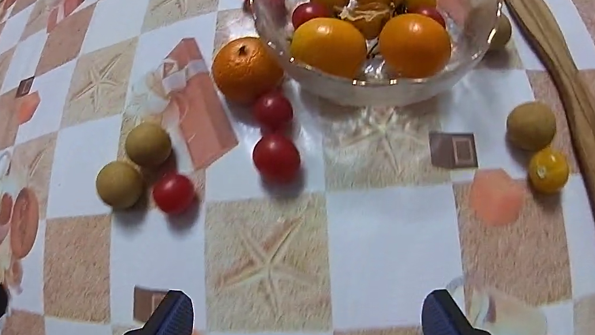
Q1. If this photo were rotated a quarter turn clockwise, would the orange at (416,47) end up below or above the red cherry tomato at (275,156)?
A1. below

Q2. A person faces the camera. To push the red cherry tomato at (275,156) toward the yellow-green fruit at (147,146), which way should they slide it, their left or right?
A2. right

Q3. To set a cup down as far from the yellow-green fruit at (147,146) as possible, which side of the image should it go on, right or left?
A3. right

